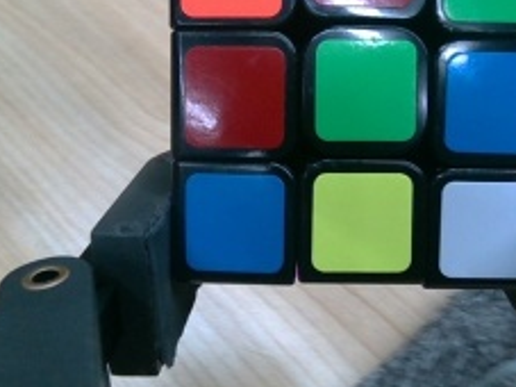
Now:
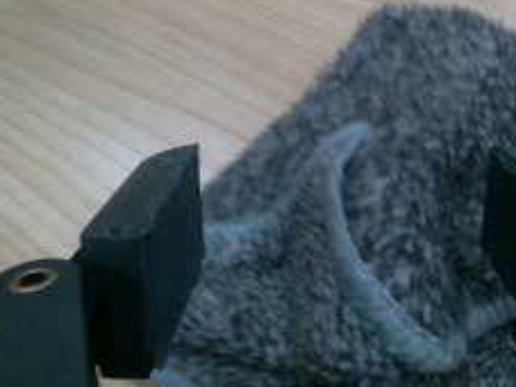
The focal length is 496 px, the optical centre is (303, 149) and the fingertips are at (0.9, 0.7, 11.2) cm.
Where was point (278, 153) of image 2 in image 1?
[445, 353]
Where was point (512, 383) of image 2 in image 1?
out of view
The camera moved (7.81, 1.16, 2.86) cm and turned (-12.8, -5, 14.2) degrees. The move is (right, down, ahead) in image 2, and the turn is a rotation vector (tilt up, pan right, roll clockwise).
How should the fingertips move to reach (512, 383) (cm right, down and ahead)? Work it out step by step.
In image 1: out of view, so can't triangulate
Depth by eye ~ 9.8 cm
Right of the camera = (x - centre x) * depth / focal length = (512 - 303) * 9.8 / 496 = 4.1 cm
Down from the camera = (y - centre y) * depth / focal length = (383 - 149) * 9.8 / 496 = 4.6 cm
Offset = (right, down, depth) - fingertips = (4.1, 4.6, 9.8) - (0.9, 0.7, 11.2) = (3.2, 3.9, -1.4) cm
Would closing now pinch that exact spot? no
